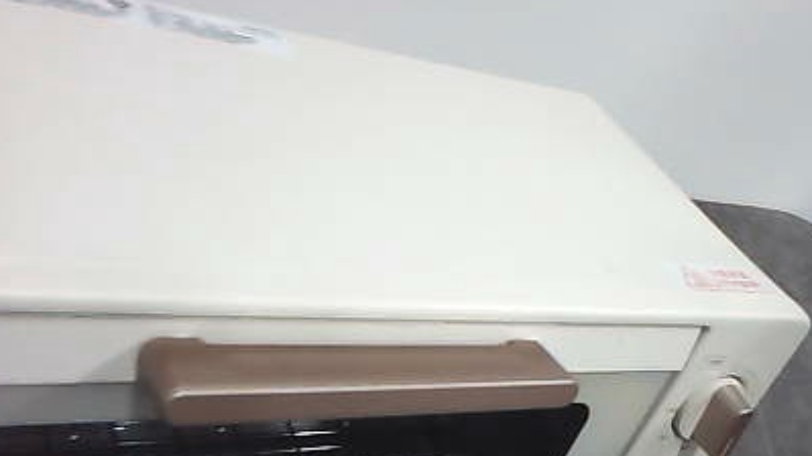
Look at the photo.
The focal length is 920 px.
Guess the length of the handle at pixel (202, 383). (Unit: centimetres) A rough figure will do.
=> 13
